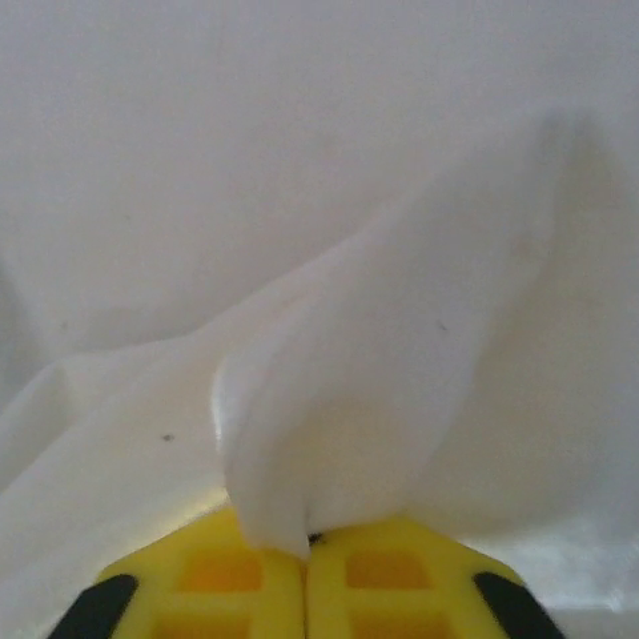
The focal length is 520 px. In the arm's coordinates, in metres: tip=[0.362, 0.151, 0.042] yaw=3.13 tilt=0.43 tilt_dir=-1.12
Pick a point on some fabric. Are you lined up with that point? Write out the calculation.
Fabric: at (325, 262)
Going straight down, the gripper lands at: (328, 462)
Error right in the picture ≈ 0.000 m
Error up in the picture ≈ 0.045 m
Picture right, in the arm's axes = (cos(yaw), sin(yaw)) = (cos(3.13), sin(3.13)) = (-1.000, 0.012)
Picture up, in the arm's axes = (-sin(yaw), cos(yaw)) = (-0.012, -1.000)
Move = error right · picture right + error up · picture up = 0.000 · (-1.000, 0.012) + 0.045 · (-0.012, -1.000) = (-0.001, -0.045) m
New position = tip + move = (0.362, 0.151) + (-0.001, -0.045) = (0.361, 0.106) m
Distance to move = √((-0.001)² + (-0.045)²) = 0.045 m
Lined up (within 0.02 m)? 0.045 ≥ 0.02, so no
